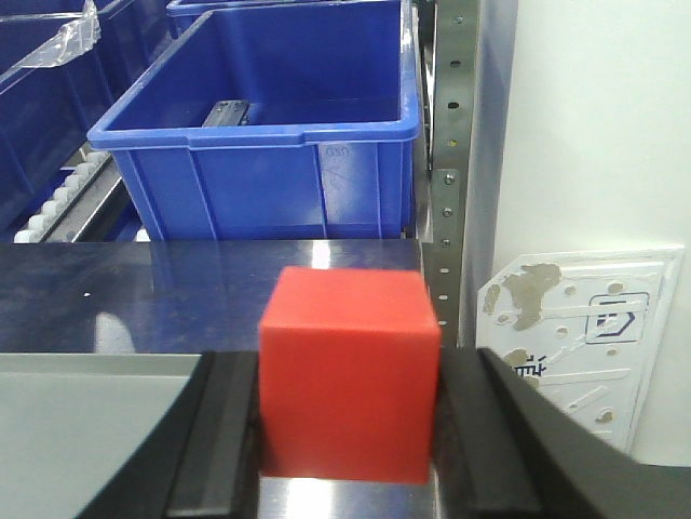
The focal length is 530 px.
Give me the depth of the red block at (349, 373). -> About 9.7 centimetres from the camera.
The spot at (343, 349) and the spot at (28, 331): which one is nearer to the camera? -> The spot at (343, 349) sits closer.
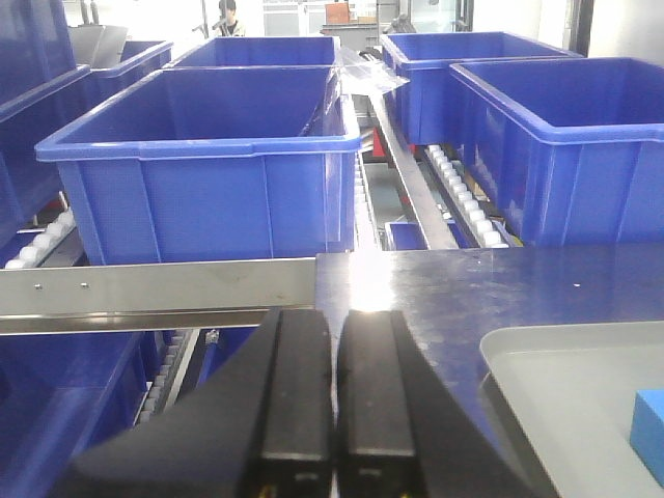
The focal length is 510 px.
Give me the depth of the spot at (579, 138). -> About 54.6 centimetres from the camera.
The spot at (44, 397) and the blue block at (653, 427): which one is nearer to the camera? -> The blue block at (653, 427) sits closer.
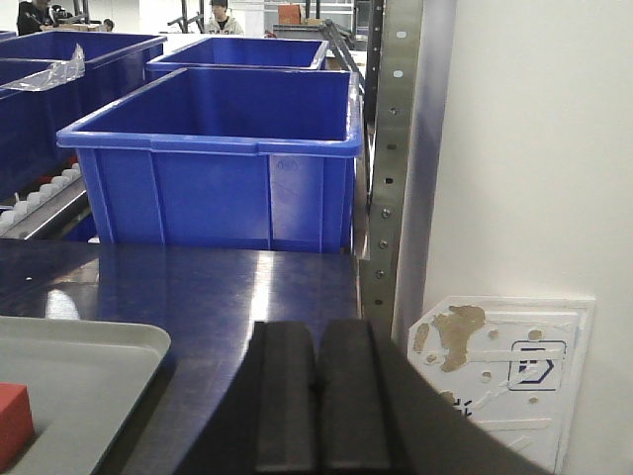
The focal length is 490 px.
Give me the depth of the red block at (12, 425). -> About 27.4 centimetres from the camera.
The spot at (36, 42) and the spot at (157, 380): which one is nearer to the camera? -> The spot at (157, 380) sits closer.
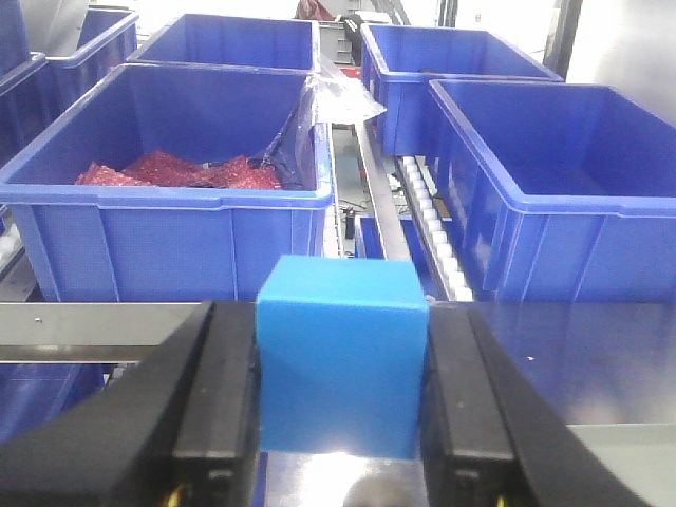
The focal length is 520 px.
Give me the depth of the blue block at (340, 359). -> About 10.2 centimetres from the camera.
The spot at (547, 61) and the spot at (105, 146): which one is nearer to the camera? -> The spot at (105, 146) sits closer.
